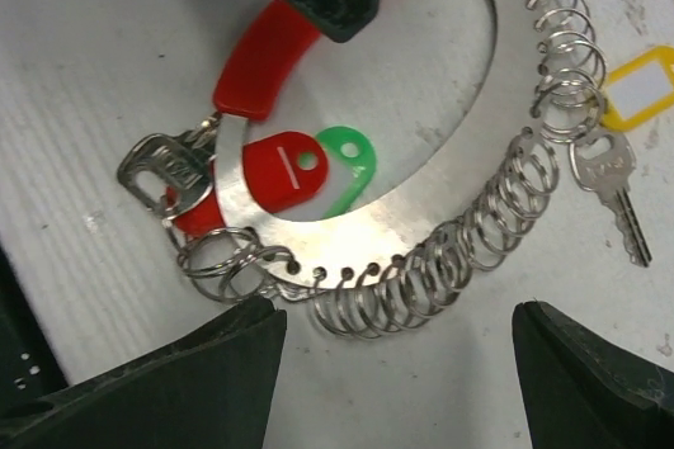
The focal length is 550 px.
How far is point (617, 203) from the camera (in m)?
0.200
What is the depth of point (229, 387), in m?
0.107
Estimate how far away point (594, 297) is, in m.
0.195
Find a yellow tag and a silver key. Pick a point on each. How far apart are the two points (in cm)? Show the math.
Yellow tag: at (647, 84), depth ≈ 20.8 cm
Silver key: at (603, 170), depth ≈ 19.9 cm
Difference in the image plane ≈ 3.9 cm
Depth difference = 20.8 - 19.9 = 0.9 cm
Straight-line distance = √(difference in the image plane² + depth difference²) = √(3.9² + 0.9²) = 4.0 cm
